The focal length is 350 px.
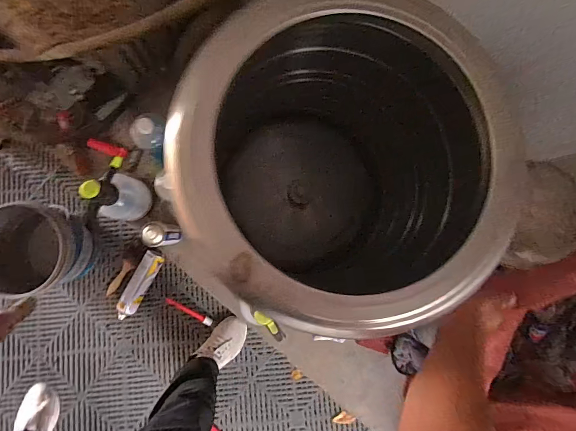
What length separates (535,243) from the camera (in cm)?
60.5

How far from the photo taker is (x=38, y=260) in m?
1.077

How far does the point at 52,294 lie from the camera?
1161 mm

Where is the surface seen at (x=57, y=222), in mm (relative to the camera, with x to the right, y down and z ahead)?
(-637, 18, 940)

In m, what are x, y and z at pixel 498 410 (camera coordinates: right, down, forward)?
(0.539, 0.498, 0.927)

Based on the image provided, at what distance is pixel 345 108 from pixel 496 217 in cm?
48.4

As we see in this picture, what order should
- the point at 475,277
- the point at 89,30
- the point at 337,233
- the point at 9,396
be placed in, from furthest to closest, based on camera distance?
the point at 9,396 → the point at 337,233 → the point at 89,30 → the point at 475,277

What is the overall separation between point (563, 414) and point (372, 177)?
0.748 m

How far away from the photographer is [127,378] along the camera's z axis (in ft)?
3.798

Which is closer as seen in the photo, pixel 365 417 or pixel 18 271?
pixel 18 271

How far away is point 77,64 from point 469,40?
2.798 ft

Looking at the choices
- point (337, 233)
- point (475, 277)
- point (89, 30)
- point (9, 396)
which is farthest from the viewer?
point (9, 396)

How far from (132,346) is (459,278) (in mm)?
1083

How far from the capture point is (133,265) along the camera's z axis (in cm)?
119.2

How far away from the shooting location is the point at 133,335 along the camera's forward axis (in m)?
1.169

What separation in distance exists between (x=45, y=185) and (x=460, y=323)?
4.275 feet

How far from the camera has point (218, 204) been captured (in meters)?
0.433

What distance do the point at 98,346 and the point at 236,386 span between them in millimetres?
480

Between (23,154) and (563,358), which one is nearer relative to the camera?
(563,358)

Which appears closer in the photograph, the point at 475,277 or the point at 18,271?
the point at 475,277

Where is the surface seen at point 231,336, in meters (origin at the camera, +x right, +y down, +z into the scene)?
(-0.184, 0.389, 1.135)

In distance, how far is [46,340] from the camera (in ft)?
3.776

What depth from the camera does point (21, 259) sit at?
1.042m
